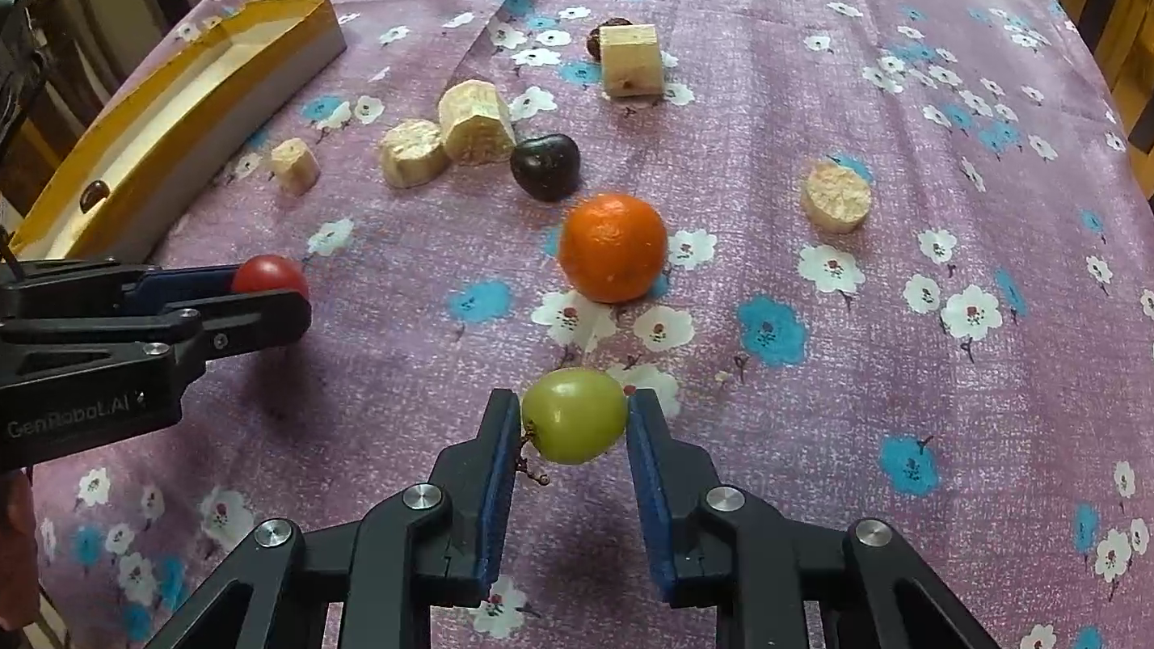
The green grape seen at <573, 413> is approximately 2.6cm in width.
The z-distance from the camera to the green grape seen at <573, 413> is 11.4cm.
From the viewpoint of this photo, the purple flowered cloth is 13.5cm away.
